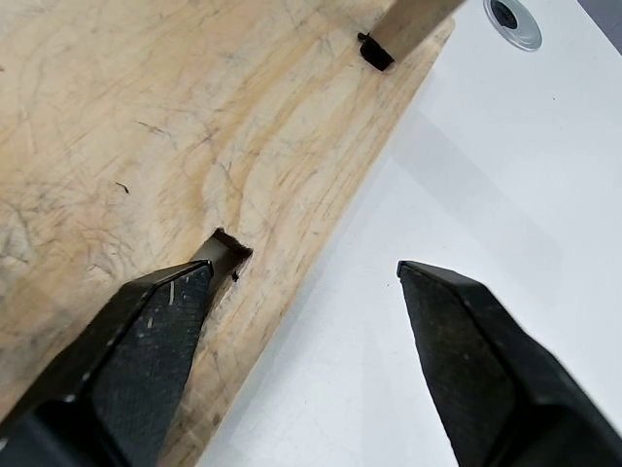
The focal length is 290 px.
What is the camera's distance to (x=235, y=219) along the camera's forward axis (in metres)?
0.107

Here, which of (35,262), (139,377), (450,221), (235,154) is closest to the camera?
(139,377)

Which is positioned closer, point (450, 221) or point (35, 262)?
point (35, 262)

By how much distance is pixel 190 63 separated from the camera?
0.116 meters

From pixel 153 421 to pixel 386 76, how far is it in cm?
16.6

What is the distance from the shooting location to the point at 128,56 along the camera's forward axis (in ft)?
0.360

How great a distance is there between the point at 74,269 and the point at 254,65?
0.102 m

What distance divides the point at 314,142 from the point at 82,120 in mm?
83

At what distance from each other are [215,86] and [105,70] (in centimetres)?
3.8

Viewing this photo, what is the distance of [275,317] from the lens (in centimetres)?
10.3

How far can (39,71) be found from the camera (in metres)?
0.099

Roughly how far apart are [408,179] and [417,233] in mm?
32

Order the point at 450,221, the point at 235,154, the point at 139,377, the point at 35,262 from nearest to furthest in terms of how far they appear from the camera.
the point at 139,377
the point at 35,262
the point at 235,154
the point at 450,221

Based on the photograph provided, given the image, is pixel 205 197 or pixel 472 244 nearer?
pixel 205 197

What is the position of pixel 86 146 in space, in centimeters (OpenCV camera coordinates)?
(-7.4, -3.5, 9.9)

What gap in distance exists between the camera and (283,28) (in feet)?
0.441

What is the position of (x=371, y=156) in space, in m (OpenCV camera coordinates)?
(0.028, -0.042, 0.130)

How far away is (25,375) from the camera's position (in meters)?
0.081

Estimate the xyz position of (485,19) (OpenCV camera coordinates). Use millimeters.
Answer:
(142, -185, 234)

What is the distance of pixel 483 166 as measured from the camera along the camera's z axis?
0.618ft

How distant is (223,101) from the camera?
117mm

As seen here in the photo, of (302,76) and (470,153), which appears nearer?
(302,76)

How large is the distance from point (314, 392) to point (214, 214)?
81 mm
